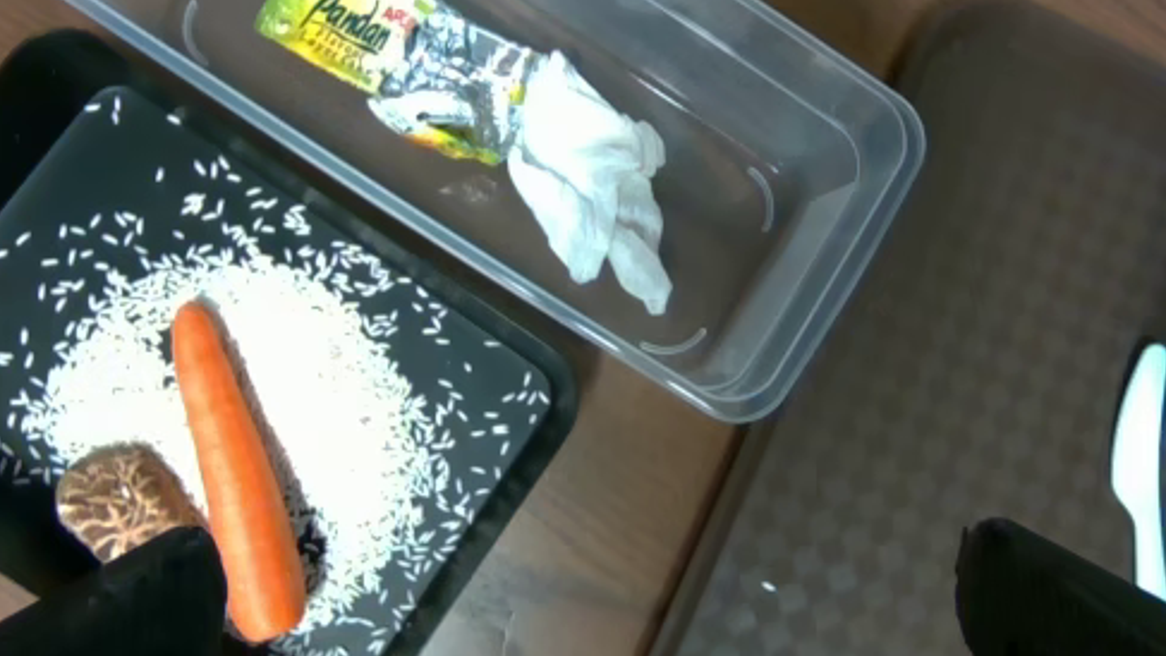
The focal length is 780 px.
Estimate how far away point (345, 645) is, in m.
0.329
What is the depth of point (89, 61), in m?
0.347
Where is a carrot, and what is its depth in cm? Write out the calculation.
Location: (247, 515)
Endpoints: (203, 304), (275, 634)
Apparent size = sqrt((275 - 203)^2 + (634 - 304)^2) = 338 px
True size: about 14.1 cm
Depth = focal length * true size / apparent size = 780 * 14.1 / 338 = 32.5 cm
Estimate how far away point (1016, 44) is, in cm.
38.5
